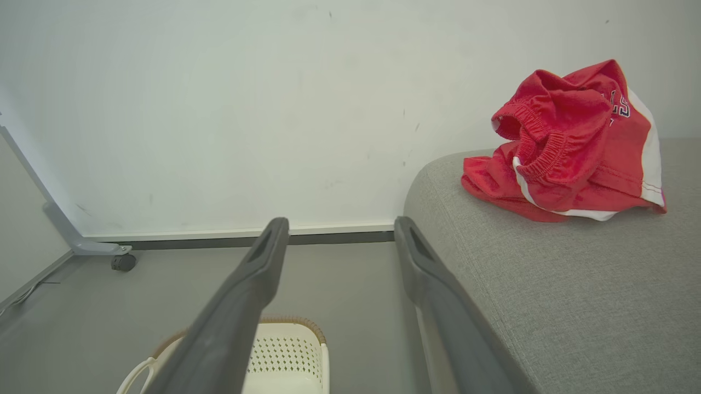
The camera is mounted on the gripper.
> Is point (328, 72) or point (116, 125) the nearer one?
Point (328, 72).
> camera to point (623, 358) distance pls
180 millimetres.
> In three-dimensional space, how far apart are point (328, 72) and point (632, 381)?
654 millimetres.
